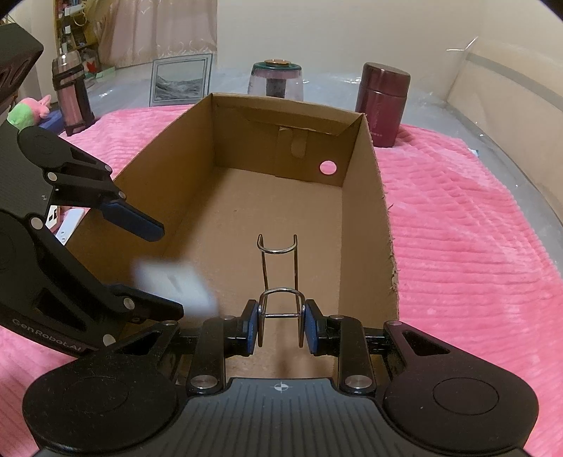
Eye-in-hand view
I need to know which is nearer the camera, the spot at pixel <197, 284> or the spot at pixel <301, 367>. Reply in plain English. Answer: It looks like the spot at pixel <301, 367> is nearer.
Say which is more distant from the camera: the spot at pixel <111, 77> or the spot at pixel <177, 154>. Reply in plain English. Answer: The spot at pixel <111, 77> is more distant.
Compare the spot at pixel <340, 68> with the spot at pixel <308, 242>: which one is closer to the camera? Reply in plain English. Answer: Looks like the spot at pixel <308, 242>.
Taking depth into account, what's the distance between the spot at pixel <340, 68> and the spot at pixel <163, 248>? Reply in plain English. Answer: Somewhere around 122.1 centimeters.
Find the distance between the spot at pixel <163, 248> and the camera. Reply in plain English. Answer: Maybe 29.0 centimeters.
So how far is the spot at pixel <111, 77> from the spot at pixel <301, 367>? Reply in plain English. Answer: That's roughly 210.2 centimeters.
